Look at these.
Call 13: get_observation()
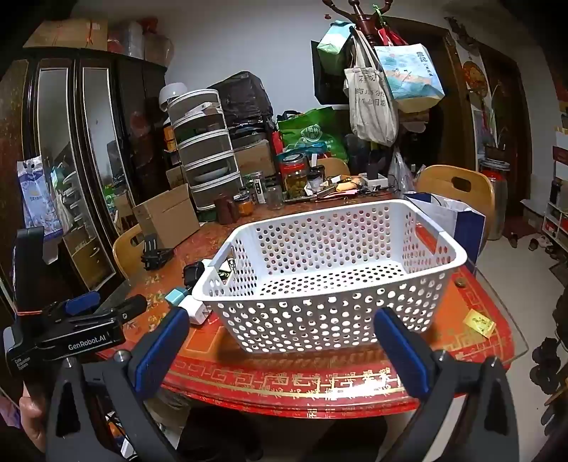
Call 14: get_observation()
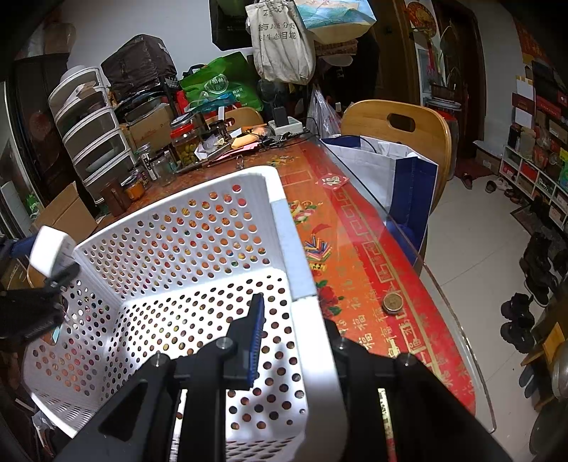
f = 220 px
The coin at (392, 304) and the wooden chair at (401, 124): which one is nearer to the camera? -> The coin.
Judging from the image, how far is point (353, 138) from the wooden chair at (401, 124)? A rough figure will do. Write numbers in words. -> One hundred sixty-one millimetres.
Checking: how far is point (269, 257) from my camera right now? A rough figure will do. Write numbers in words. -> Two hundred thirty-seven millimetres.
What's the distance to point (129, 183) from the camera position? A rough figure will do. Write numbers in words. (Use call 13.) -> One thousand two hundred forty millimetres.
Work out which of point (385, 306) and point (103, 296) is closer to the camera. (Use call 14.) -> Point (385, 306).
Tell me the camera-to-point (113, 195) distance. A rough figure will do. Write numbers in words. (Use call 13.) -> One thousand five hundred sixty-five millimetres.
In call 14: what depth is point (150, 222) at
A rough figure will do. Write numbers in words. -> One hundred ninety-four millimetres.
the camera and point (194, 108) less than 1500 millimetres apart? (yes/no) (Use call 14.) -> Yes.
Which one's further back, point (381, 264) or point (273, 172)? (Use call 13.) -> Point (273, 172).
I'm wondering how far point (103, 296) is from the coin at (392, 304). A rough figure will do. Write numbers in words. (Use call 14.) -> Three hundred fifty-six millimetres.
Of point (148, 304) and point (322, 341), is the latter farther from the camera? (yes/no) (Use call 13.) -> No.
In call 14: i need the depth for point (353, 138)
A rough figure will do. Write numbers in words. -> Five hundred eighty-six millimetres.
